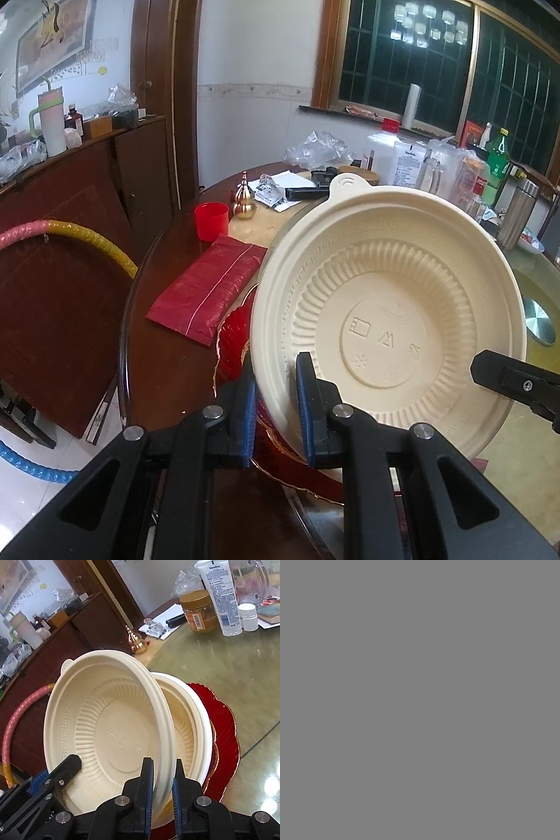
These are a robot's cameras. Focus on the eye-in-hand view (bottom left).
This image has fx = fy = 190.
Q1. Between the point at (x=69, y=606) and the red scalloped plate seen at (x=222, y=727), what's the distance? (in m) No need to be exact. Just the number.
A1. 1.28

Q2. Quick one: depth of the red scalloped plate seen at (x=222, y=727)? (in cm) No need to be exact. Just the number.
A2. 18

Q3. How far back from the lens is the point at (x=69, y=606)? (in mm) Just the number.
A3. 1118

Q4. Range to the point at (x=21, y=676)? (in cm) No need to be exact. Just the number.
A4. 90

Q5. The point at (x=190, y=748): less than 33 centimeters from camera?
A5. yes

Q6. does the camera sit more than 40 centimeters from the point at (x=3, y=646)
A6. yes

